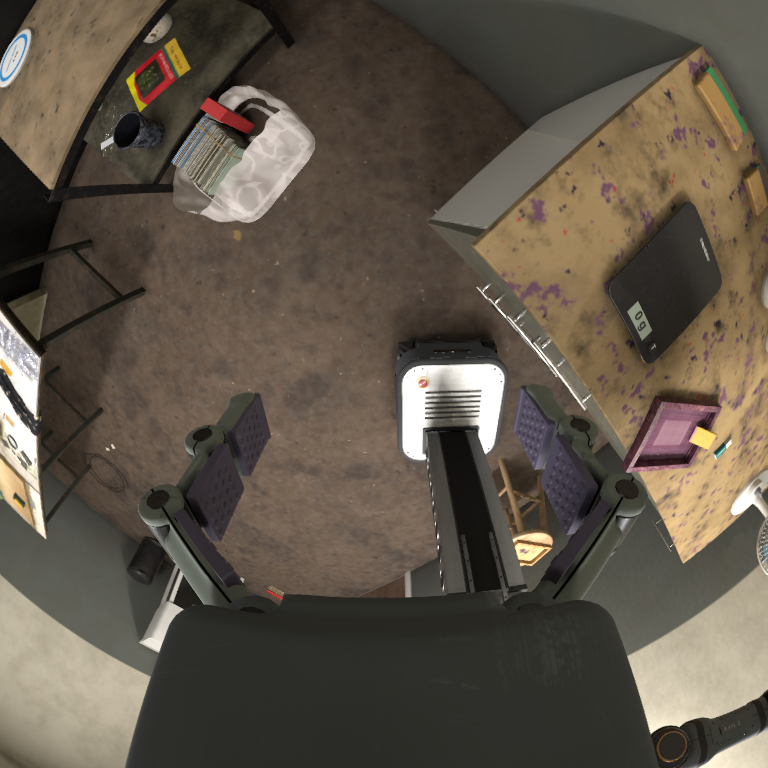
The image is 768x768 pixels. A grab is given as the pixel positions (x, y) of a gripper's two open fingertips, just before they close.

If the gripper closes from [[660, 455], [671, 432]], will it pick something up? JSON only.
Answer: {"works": false, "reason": "misses"}

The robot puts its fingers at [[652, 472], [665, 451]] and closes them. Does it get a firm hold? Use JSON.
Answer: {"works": true}

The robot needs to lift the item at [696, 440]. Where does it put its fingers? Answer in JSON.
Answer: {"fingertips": [[683, 413], [698, 390]]}

